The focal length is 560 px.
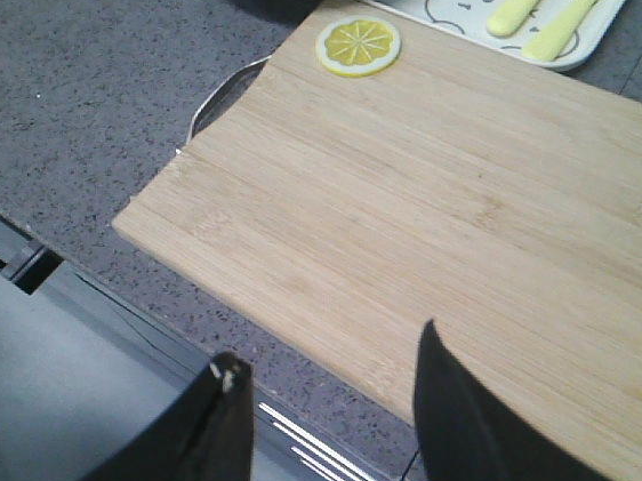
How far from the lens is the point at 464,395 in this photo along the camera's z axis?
0.090 metres

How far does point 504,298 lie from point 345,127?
5.72 inches

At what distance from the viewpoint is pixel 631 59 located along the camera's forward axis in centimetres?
38.6

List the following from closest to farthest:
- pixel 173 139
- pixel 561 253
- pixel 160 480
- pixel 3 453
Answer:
pixel 160 480 < pixel 561 253 < pixel 173 139 < pixel 3 453

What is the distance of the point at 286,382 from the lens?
29.6cm

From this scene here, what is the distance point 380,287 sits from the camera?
30.1 cm

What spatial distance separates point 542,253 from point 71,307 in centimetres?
119.1

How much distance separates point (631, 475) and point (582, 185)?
6.02 inches

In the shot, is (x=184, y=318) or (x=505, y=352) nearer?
(x=505, y=352)

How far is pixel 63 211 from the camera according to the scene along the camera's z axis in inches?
14.36

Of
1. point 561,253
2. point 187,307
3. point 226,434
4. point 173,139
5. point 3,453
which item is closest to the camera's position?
point 226,434

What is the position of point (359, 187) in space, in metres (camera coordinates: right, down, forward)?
(0.023, -0.031, 0.334)

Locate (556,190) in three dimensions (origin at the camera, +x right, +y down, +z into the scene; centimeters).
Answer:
(13.4, -2.9, 32.1)

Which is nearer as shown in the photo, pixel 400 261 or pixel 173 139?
pixel 400 261

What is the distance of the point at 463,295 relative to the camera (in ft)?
0.968

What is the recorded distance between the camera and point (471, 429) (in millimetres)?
81

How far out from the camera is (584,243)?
303 millimetres

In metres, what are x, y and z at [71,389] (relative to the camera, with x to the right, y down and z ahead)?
(-0.519, 0.309, 1.180)

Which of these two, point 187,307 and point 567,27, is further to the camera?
point 567,27

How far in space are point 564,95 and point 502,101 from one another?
0.125ft

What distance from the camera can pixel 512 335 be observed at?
282mm

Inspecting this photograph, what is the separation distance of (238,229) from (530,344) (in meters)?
0.169

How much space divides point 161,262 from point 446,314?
16.5 cm
